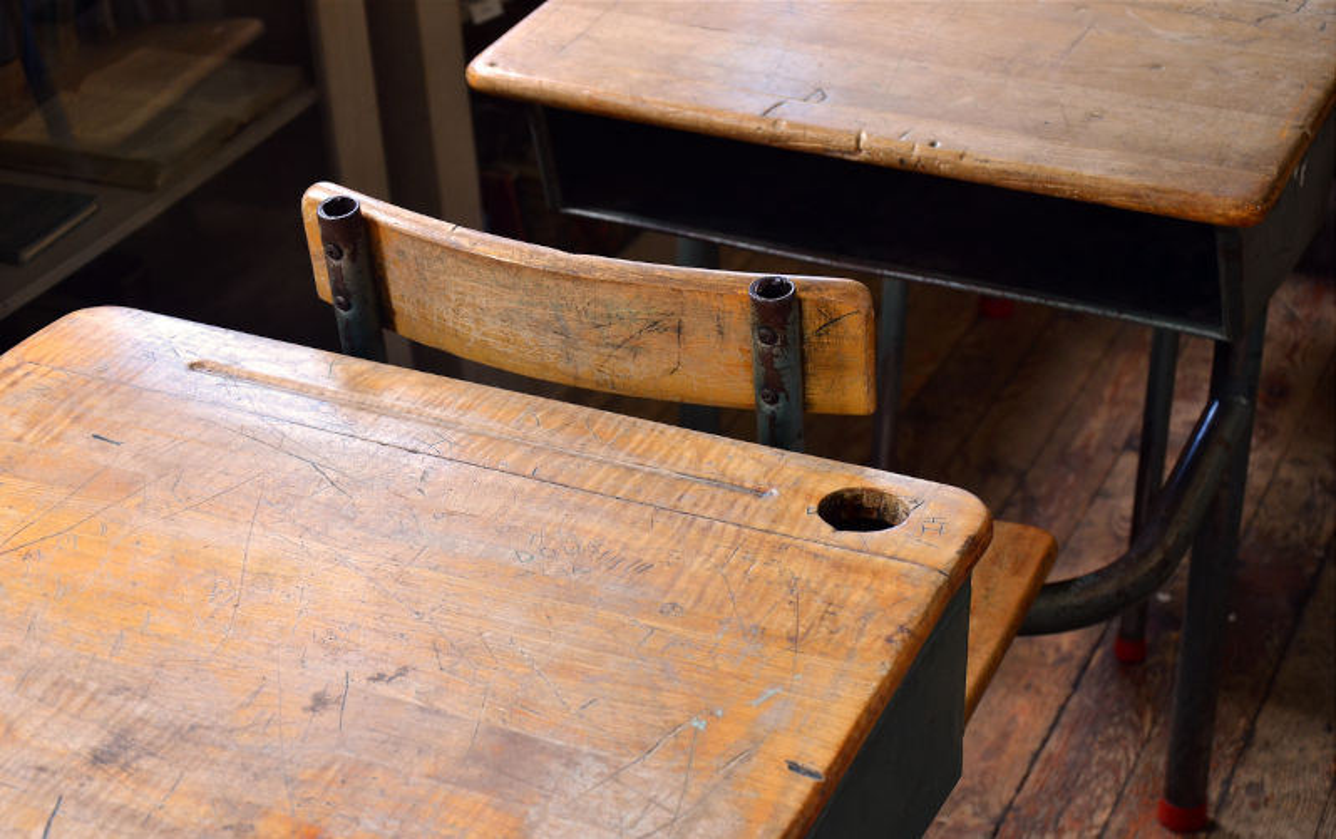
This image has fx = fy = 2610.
- Estimate depth: the metal tube on chair at column 777, row 360. Measure in metres. Number only.
= 1.60
- How wide do my fingers need to spread to hold the metal tube on chair at column 777, row 360, in metres? Number only.
= 0.03
